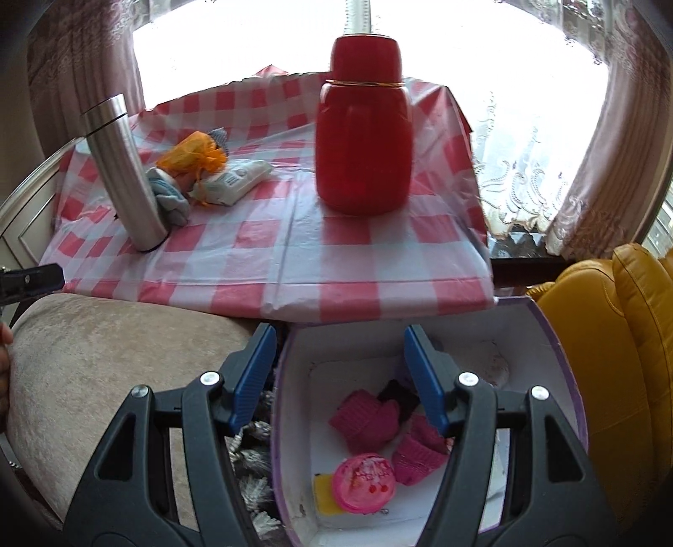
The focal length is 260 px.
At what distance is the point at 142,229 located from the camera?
274 mm

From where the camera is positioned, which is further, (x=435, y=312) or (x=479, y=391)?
(x=435, y=312)

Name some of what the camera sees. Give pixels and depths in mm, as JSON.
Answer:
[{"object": "box", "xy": [295, 379], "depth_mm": 254}]

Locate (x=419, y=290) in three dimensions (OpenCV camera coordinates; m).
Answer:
(0.077, 0.027, 0.243)

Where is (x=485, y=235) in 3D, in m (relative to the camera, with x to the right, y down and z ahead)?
(0.188, -0.034, 0.296)

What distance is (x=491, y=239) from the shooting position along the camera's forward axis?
3.612 ft

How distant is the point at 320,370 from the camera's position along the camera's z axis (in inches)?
12.68

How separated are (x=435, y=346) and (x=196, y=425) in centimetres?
30.2

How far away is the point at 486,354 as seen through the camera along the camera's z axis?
32.4cm

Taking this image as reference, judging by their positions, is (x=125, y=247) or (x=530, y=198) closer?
(x=125, y=247)

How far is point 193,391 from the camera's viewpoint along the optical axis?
0.07m

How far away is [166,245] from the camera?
0.997ft

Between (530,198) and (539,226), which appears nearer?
(530,198)

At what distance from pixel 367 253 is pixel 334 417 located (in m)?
0.18

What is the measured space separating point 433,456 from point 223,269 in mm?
310

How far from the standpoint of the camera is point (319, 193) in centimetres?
35.2

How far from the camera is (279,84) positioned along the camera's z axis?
0.56m

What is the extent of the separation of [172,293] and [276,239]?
0.14 m
